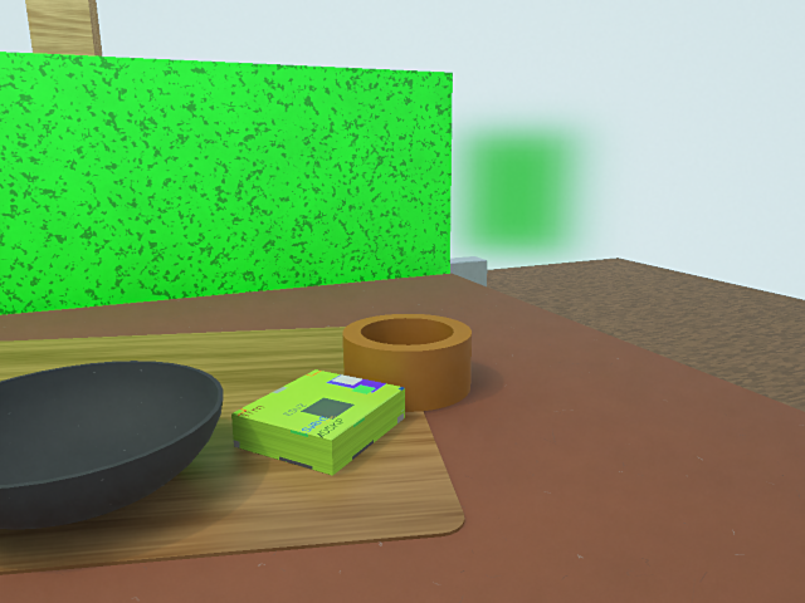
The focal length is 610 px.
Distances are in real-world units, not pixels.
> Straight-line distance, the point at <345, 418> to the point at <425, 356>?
around 88 mm
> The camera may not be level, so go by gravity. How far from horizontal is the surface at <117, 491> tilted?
around 61 degrees
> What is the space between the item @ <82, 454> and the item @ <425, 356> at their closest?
around 111 mm
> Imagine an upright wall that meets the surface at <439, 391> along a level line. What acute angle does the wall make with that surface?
around 0 degrees
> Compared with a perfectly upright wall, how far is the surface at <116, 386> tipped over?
around 27 degrees
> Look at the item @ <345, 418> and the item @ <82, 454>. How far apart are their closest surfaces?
around 13 mm
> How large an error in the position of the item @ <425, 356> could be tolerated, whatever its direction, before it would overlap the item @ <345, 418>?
around 5 mm
